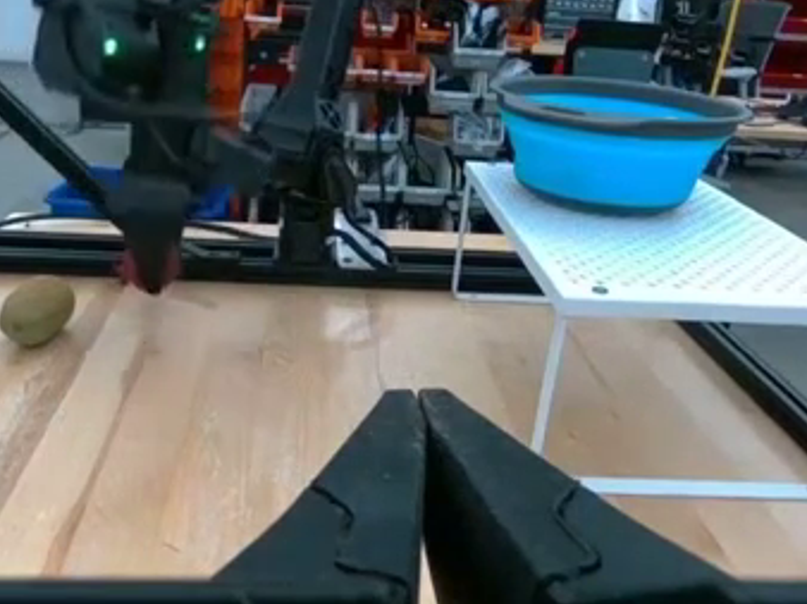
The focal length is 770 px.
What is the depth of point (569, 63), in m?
2.328
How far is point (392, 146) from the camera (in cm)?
242.4
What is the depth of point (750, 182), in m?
4.404
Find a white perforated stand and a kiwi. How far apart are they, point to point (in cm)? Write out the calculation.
White perforated stand: pixel (693, 263), depth ≈ 50.0 cm
Kiwi: pixel (39, 304), depth ≈ 62.5 cm
Difference in the image plane ≈ 47.5 cm
Depth difference = 62.5 - 50.0 = 12.5 cm
Total distance = sqrt(difference in the image plane^2 + depth difference^2) = sqrt(47.5^2 + 12.5^2) = 49.1 cm
